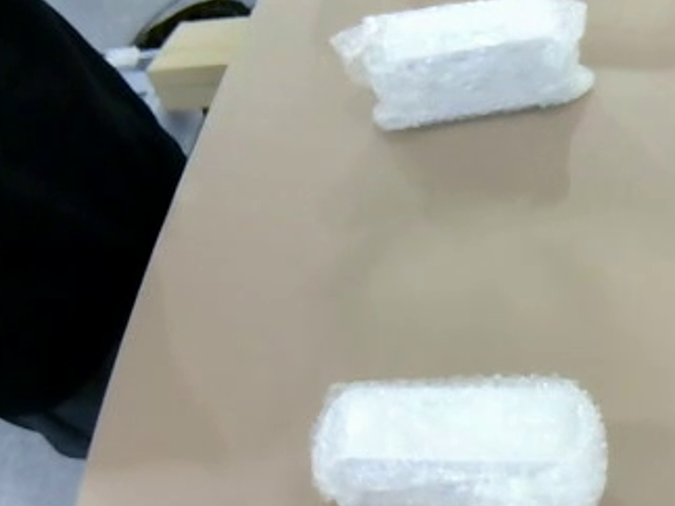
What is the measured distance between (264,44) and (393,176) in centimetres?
21.1

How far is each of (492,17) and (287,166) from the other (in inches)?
7.73

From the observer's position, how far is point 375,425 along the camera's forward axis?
389 mm

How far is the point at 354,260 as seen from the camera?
54.5 centimetres

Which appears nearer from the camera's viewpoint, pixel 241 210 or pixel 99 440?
pixel 99 440

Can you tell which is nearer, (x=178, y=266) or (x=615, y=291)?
(x=615, y=291)

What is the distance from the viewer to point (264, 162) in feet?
2.016

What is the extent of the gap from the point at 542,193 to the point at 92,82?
1.392 ft

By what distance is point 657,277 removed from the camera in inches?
18.80

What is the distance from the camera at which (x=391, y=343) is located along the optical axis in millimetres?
503

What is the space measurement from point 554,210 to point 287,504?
0.274 meters

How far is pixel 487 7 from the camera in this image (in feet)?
1.767

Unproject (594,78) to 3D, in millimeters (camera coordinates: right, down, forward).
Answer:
(202, -144, 578)

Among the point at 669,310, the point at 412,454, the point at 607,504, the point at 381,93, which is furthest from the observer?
the point at 381,93

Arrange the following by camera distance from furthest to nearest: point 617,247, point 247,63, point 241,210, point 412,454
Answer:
1. point 247,63
2. point 241,210
3. point 617,247
4. point 412,454

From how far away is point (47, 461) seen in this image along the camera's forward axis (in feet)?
5.309

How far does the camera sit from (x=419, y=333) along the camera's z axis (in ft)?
1.647

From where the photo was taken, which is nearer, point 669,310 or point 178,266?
point 669,310

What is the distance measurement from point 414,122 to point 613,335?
0.739ft

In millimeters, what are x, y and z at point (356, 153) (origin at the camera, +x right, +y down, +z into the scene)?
(14, -78, 594)

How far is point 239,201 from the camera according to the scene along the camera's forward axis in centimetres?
59.9

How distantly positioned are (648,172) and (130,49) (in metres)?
1.731

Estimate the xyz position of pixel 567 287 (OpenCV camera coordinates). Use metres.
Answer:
(0.153, 0.022, 0.491)
